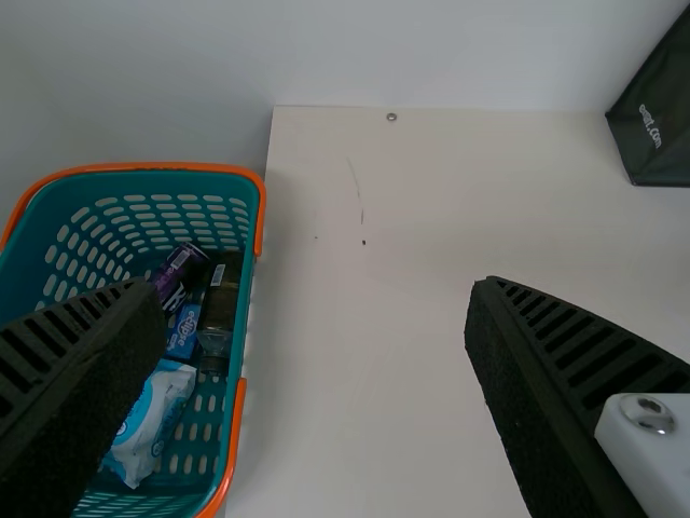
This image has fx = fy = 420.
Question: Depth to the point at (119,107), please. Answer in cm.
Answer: 60.7 cm, roughly.

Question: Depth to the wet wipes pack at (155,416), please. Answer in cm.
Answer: 49.5 cm, roughly.

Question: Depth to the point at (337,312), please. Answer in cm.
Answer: 46.5 cm, roughly.

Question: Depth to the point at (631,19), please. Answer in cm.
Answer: 48.3 cm, roughly.

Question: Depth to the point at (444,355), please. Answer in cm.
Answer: 44.2 cm, roughly.

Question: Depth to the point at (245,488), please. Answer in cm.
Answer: 38.5 cm, roughly.

